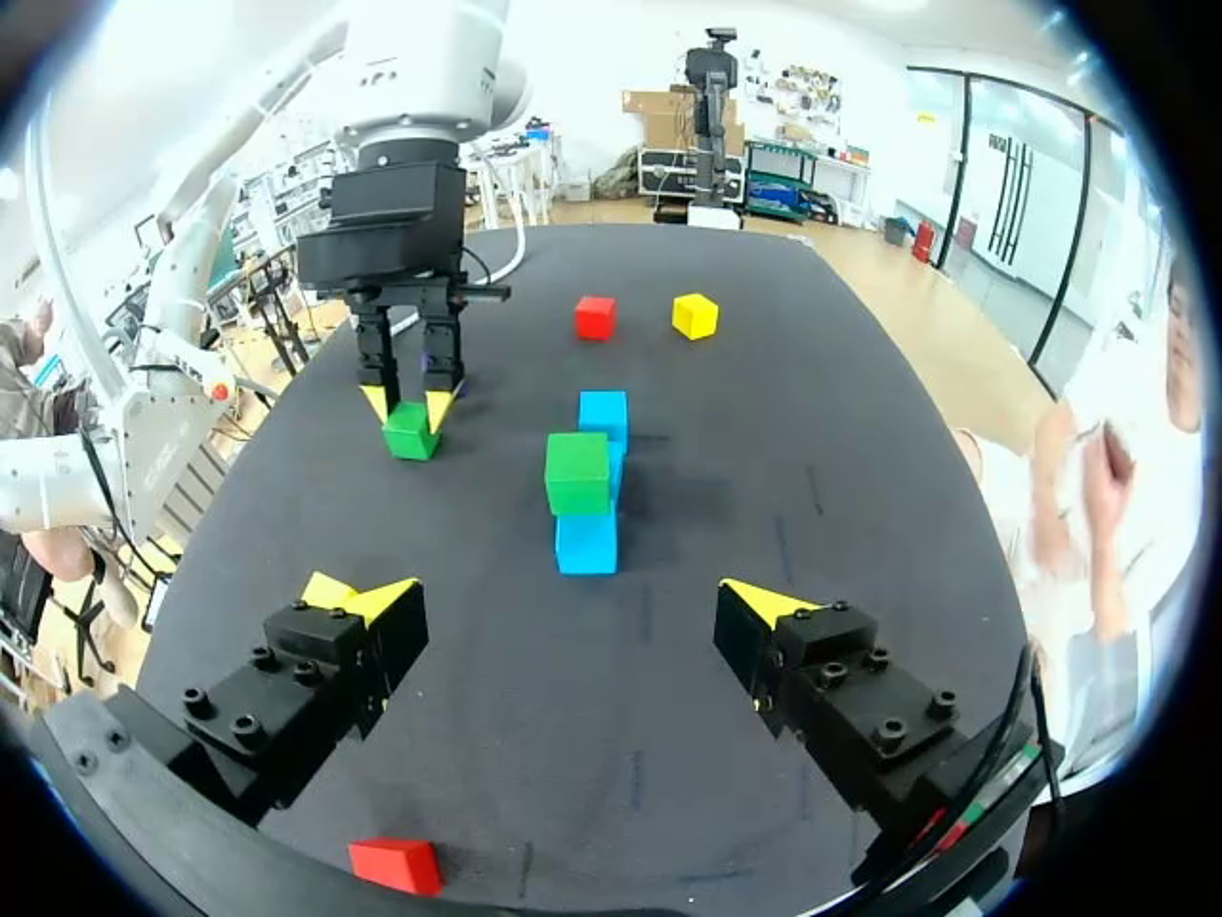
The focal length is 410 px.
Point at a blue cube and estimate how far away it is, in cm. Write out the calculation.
Position in the image: (604, 409)
Edge pixels: (579, 419), (627, 419)
Size in the image = 627 − 579 = 48 px
Real size ≈ 3.0 cm
Depth = focal length × real size ÷ size in the image = 410 × 3.0 ÷ 48 = 25.6 cm
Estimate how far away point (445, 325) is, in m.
0.233
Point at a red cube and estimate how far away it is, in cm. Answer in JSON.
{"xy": [596, 310], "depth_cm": 34.4}
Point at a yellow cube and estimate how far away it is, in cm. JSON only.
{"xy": [694, 319], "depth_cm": 34.5}
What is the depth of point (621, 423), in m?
0.247
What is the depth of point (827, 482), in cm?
24.0
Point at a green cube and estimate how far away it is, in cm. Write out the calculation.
Position in the image: (579, 457)
Edge pixels: (575, 434), (579, 514)
Size in the image = √((579 − 575)² + (514 − 434)²) = 80 px
Real size ≈ 3.9 cm
Depth = focal length × real size ÷ size in the image = 410 × 3.9 ÷ 80 = 20.0 cm
